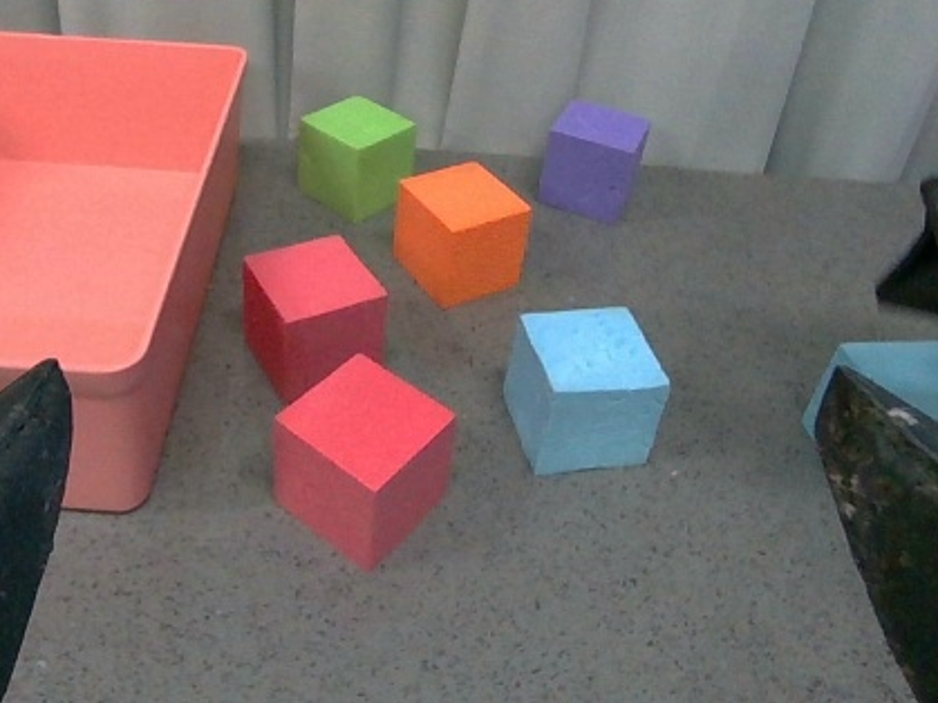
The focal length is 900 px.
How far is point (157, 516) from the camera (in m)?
0.419
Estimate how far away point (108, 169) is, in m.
0.671
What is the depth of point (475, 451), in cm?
46.4
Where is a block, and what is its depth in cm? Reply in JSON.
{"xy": [363, 448], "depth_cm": 38.6}
